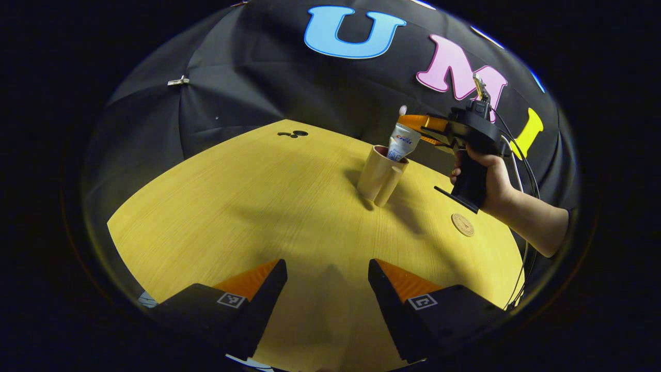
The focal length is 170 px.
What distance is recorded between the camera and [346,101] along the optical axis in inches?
19.50

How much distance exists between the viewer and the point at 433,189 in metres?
0.43

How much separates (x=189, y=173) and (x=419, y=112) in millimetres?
649

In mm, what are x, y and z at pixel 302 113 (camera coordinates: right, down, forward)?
(-105, -341, 582)

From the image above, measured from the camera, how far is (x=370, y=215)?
274 mm

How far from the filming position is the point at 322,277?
0.16 meters

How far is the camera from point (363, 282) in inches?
6.59

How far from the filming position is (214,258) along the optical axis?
13.8 centimetres

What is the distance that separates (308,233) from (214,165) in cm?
24.1

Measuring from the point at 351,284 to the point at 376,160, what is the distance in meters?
0.23

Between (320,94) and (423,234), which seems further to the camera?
(320,94)

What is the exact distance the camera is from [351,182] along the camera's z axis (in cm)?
34.8

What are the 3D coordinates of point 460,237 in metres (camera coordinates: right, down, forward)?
(0.303, 0.125, 0.279)

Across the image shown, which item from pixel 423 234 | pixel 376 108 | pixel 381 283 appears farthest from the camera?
pixel 376 108

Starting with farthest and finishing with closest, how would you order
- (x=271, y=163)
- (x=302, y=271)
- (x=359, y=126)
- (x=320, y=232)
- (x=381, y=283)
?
(x=359, y=126)
(x=271, y=163)
(x=320, y=232)
(x=302, y=271)
(x=381, y=283)

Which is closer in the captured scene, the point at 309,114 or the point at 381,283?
the point at 381,283

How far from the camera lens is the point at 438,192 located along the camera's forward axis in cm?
42.6

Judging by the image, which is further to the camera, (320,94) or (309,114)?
(309,114)

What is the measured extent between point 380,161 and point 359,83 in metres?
0.37

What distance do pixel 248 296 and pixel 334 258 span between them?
0.13m

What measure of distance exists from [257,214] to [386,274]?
7.13 inches

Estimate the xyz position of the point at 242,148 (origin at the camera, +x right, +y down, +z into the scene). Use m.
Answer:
(-0.209, -0.116, 0.349)

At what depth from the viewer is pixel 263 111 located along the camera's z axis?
565 millimetres
